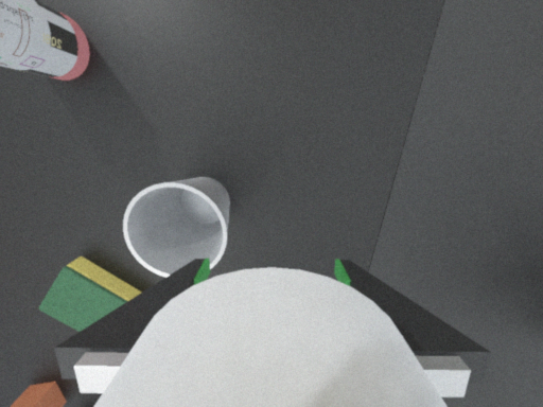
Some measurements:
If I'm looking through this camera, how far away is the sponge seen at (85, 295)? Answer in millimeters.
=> 288
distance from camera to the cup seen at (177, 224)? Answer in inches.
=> 10.5
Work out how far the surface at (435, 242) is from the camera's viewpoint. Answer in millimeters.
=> 1131
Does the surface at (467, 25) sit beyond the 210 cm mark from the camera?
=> no
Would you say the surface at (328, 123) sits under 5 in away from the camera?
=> no
